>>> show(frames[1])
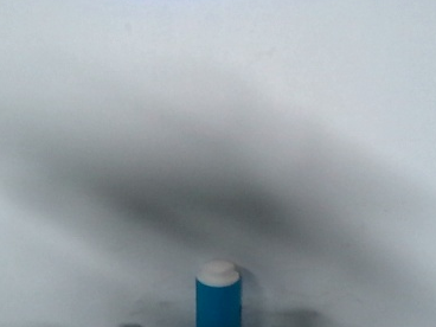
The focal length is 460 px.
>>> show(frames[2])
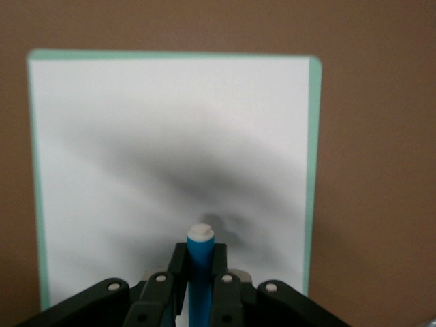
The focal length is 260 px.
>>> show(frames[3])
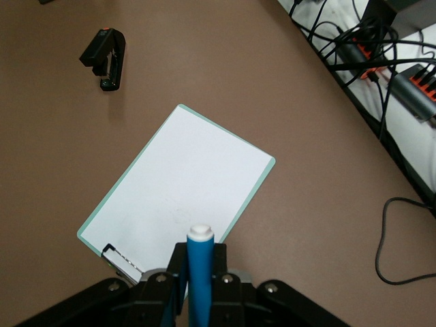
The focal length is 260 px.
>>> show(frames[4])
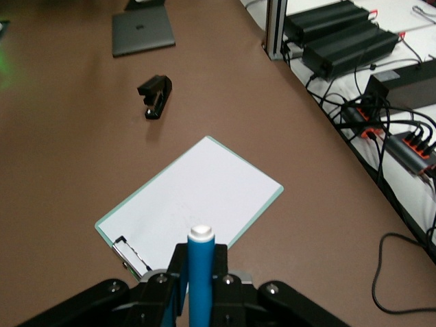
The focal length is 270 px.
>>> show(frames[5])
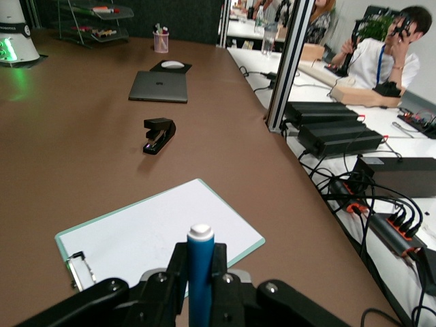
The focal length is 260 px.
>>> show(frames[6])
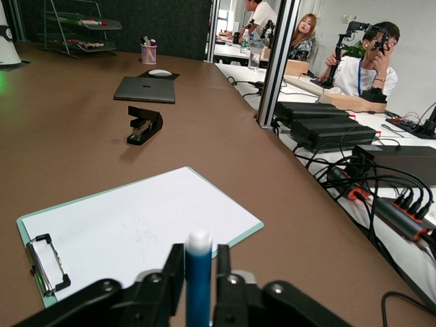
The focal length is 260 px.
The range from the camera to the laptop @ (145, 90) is 100.3 cm.
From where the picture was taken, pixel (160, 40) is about 179.9 cm away.
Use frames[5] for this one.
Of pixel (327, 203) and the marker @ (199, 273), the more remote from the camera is pixel (327, 203).
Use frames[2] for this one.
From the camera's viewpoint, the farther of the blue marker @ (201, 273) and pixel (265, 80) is pixel (265, 80).
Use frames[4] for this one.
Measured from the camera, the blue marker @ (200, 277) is 15.0 cm away.
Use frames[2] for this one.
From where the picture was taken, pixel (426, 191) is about 21.1 cm away.
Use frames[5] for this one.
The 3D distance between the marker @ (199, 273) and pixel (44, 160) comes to 61.5 cm.
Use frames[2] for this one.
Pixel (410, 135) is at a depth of 20.6 cm.
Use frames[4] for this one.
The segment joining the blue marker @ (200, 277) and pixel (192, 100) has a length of 61.1 cm.
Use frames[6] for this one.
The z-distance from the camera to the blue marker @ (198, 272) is 15.3 cm.
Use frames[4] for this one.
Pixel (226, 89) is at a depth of 72.8 cm.
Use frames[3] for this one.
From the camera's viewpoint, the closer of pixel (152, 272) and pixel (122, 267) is pixel (152, 272).
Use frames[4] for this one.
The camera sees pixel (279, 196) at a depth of 51.5 cm.
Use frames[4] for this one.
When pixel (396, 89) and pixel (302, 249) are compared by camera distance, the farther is pixel (396, 89).
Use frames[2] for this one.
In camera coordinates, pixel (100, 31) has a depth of 19.6 cm.
